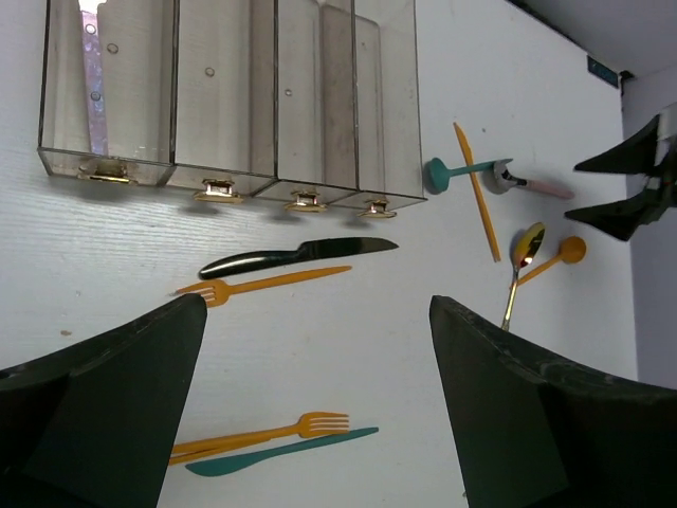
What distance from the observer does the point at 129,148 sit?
13.17 inches

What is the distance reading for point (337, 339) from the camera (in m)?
0.42

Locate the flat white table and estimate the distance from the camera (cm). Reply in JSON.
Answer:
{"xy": [350, 338], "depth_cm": 42.7}

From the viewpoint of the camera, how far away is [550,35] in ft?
2.20

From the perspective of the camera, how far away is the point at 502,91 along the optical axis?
1.936 feet

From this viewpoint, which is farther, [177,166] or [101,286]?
[101,286]

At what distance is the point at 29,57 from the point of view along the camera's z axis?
30.5cm

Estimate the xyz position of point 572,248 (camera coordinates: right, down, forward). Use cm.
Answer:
(36.7, -1.5, 62.5)

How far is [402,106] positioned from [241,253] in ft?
0.76

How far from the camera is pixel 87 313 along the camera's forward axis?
12.24 inches

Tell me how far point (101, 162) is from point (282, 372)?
230 millimetres

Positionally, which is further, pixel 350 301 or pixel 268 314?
pixel 350 301

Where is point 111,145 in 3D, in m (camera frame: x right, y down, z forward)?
(-0.174, -0.089, 0.327)

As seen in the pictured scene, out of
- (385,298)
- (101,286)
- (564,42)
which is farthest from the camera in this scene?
(564,42)

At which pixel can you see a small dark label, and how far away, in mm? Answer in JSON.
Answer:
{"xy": [603, 73], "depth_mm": 748}

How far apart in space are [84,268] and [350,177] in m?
0.23

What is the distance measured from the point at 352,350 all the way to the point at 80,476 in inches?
14.11

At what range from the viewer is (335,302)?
1.383ft

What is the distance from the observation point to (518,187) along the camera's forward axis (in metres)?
0.59
